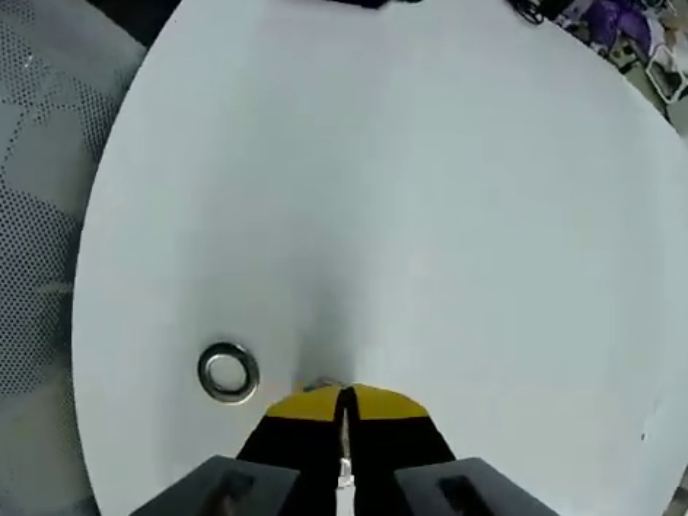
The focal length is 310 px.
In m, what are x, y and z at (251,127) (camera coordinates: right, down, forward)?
(-0.055, -0.079, 0.168)

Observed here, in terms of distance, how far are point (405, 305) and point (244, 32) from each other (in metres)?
0.220

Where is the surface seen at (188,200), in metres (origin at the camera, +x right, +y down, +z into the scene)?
(-0.089, -0.033, 0.160)

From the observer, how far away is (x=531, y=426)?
0.572 ft

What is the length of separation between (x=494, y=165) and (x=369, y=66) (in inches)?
4.32

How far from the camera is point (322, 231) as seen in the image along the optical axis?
168 millimetres

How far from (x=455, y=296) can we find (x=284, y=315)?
0.099 metres

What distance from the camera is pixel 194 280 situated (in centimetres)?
15.7

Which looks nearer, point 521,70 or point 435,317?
point 435,317

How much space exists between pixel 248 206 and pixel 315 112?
71 millimetres

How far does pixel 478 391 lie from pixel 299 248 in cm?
14.4

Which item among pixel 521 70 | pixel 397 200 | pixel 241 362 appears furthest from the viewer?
pixel 521 70

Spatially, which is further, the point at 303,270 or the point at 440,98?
the point at 440,98

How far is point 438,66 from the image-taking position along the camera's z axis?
0.189 m

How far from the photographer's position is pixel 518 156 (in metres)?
0.191

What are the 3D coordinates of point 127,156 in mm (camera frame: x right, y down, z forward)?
(-140, -65, 156)

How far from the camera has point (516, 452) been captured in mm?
171

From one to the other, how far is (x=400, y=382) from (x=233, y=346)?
9.6 cm

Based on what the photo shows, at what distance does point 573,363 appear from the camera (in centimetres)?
18.4

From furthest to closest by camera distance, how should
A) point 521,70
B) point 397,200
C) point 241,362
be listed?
point 521,70, point 397,200, point 241,362

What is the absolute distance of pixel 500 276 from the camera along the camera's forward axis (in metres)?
0.180

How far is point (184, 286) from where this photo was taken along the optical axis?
155 mm

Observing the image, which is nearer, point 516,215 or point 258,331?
point 258,331
